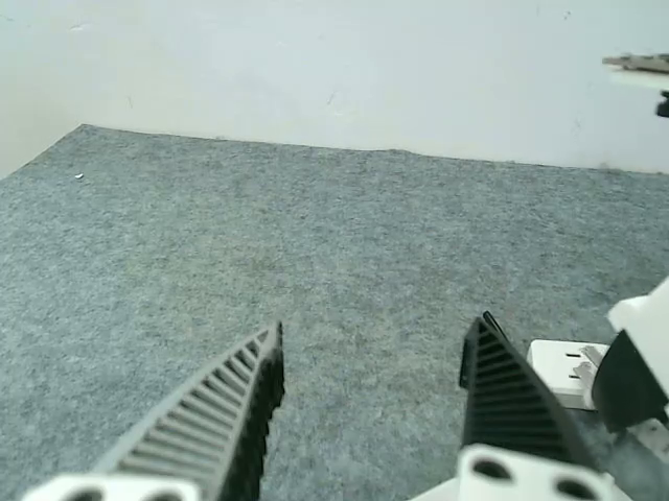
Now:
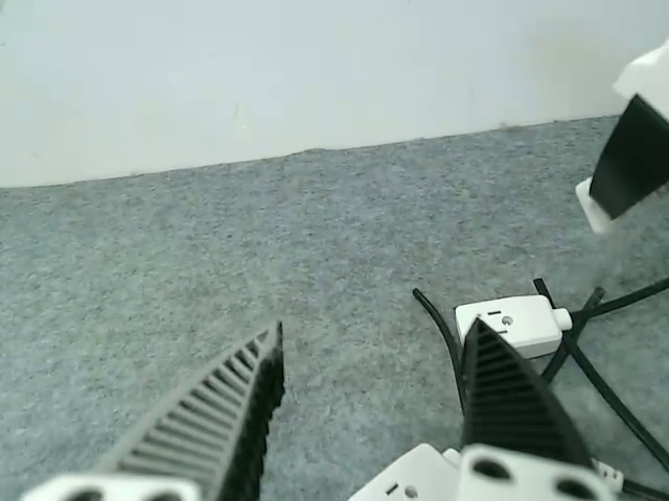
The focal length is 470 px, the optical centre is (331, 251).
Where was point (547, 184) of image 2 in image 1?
[642, 236]
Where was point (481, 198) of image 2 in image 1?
[568, 236]
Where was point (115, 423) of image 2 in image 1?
[166, 373]
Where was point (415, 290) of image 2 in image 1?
[486, 313]
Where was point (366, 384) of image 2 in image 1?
[421, 395]
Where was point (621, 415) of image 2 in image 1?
out of view
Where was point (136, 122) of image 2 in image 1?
[233, 89]
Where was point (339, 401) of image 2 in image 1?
[391, 405]
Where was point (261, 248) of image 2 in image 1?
[333, 237]
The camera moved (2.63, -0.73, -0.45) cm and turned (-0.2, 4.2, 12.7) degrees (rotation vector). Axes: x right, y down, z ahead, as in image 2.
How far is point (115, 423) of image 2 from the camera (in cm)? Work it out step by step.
Match in image 1: (166, 373)
Lens distortion: small
With the camera's turn undone = (166, 373) rotated by (0.2, -4.2, -12.7) degrees = (159, 412)
Shift in x = 159 − 115 = 44 px
Pixels from centre = 159 − 331 = -172 px
Depth = (focal length × move right − pixels from centre × move ahead) ÷ shift = (470 × 2.63 − (-172) × (-0.45)) ÷ 44 = (1236.1 − 77.4) ÷ 44 = 1158.7 ÷ 44 = 26.3 cm
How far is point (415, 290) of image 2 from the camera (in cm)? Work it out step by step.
Match in image 1: (486, 313)
Lens distortion: small
With the camera's turn undone = (486, 313) rotated by (0.2, -4.2, -12.7) degrees = (458, 279)
Shift in x = 458 − 415 = 43 px
Pixels from centre = 458 − 331 = 127 px
Depth = (focal length × move right − pixels from centre × move ahead) ÷ shift = (470 × 2.63 − 127 × (-0.45)) ÷ 43 = (1236.1 − (-57.15)) ÷ 43 = 1293.25 ÷ 43 = 30.1 cm
